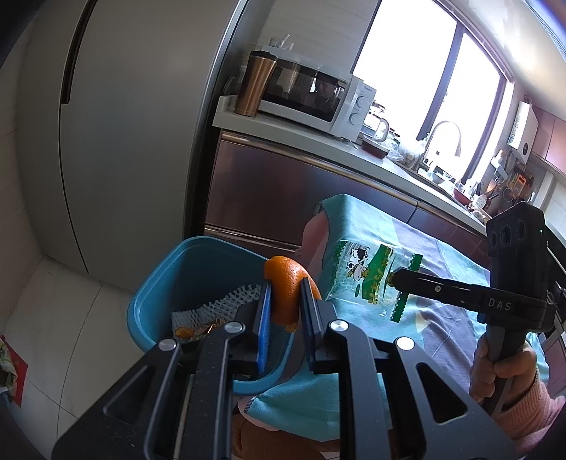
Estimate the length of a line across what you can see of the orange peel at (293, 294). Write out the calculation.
True span ≈ 3.7 cm
Edge pixels: (286, 256), (298, 319)
Span in pixels = √((298 - 286)² + (319 - 256)²) = 64 px
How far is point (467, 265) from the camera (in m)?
0.471
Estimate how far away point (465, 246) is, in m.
0.869
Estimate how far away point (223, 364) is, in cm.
6.0
